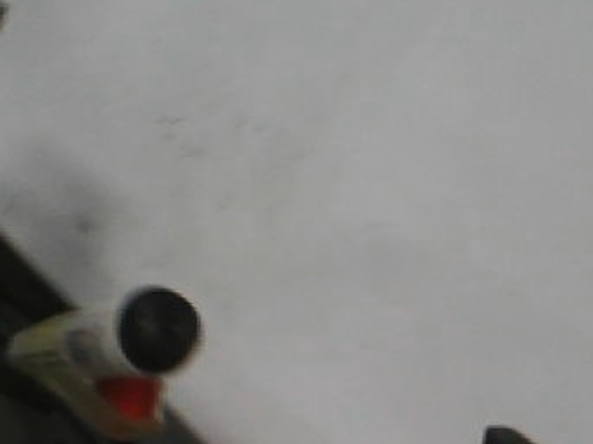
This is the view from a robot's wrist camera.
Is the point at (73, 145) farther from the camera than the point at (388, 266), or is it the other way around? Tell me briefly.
The point at (73, 145).

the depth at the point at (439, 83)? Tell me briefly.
About 286mm from the camera.

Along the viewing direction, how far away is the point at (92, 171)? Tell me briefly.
About 357mm from the camera.

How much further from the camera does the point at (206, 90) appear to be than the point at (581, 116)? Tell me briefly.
Roughly 76mm.

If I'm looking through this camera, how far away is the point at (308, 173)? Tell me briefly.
That's 304mm.

